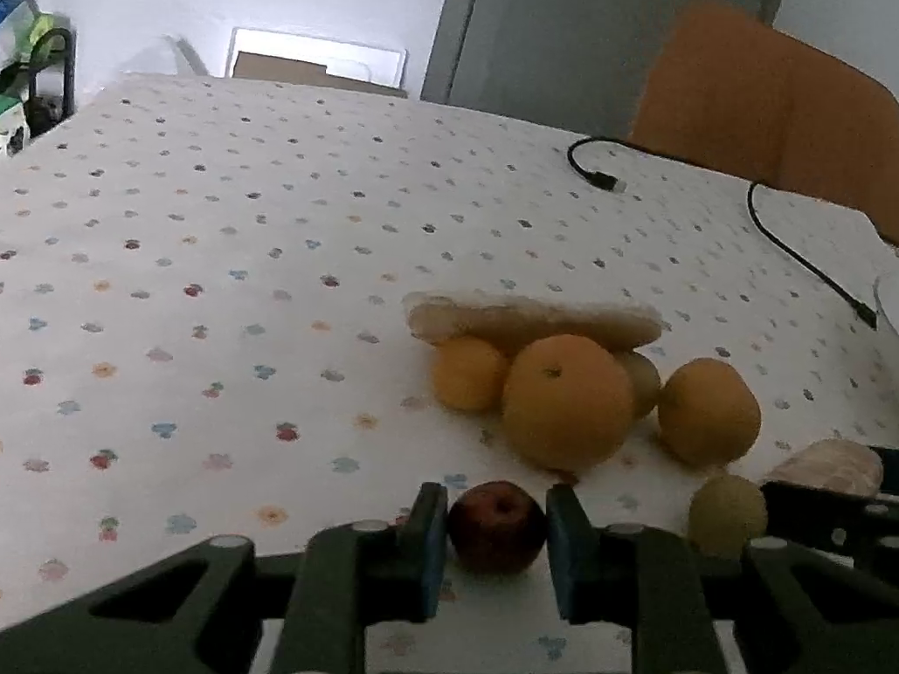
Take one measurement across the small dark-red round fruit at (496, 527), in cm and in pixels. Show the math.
Physical size ≈ 2.2 cm
Edges: (496, 481), (496, 575)
Apparent size = 575 - 481 = 94 px
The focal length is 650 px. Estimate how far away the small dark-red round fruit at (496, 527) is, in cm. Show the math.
Depth = focal length * physical size / apparent size = 650 * 2.2 / 94 = 15.2 cm
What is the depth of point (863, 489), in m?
0.20
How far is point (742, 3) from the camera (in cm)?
153.0
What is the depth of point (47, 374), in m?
0.17
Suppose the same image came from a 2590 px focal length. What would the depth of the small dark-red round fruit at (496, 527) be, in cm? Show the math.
Depth = focal length * physical size / apparent size = 2590 * 2.2 / 94 = 60.6 cm
